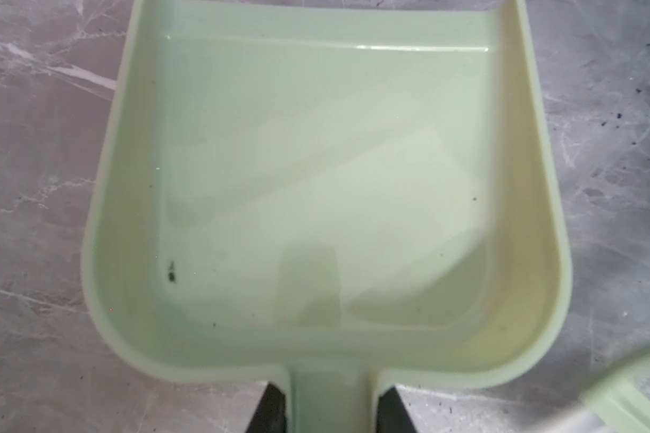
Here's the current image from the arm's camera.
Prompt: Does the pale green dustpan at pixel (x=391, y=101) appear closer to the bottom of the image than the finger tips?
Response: No.

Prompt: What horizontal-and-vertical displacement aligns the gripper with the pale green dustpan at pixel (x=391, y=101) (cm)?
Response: Right 2.7 cm; up 4.9 cm.

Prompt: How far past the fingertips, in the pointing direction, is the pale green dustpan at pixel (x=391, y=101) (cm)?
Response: Around 8.8 cm.

